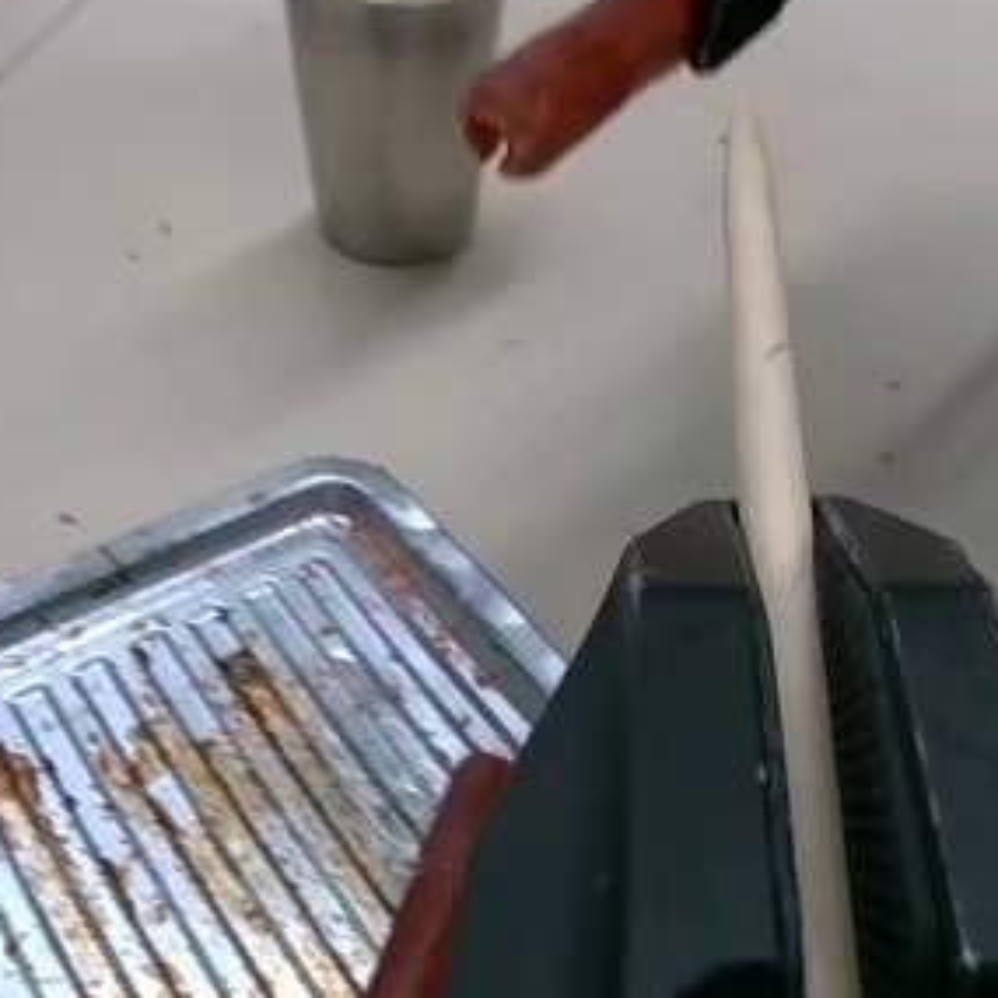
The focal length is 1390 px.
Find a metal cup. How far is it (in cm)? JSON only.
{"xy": [390, 50], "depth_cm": 35.4}
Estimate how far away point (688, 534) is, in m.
0.087
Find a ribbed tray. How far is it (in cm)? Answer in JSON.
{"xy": [89, 828], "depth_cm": 24.4}
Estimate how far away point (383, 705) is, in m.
0.272
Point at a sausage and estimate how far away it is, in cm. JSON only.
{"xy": [572, 75], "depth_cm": 19.9}
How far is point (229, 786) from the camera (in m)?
0.254
